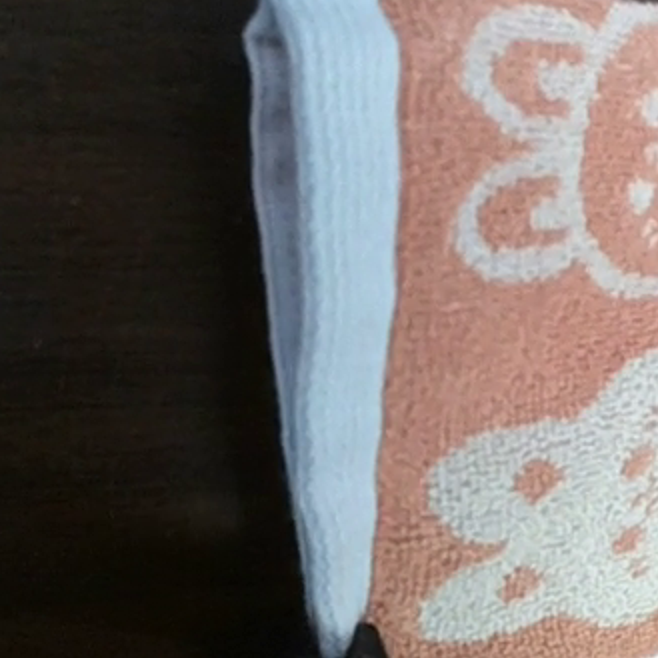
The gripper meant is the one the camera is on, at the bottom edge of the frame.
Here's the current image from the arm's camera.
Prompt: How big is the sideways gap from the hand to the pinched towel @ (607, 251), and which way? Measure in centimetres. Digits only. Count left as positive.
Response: -4.5

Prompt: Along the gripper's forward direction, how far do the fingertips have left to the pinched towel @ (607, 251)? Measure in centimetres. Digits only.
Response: 3.4

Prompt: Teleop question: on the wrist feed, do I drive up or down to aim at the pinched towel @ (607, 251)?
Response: up

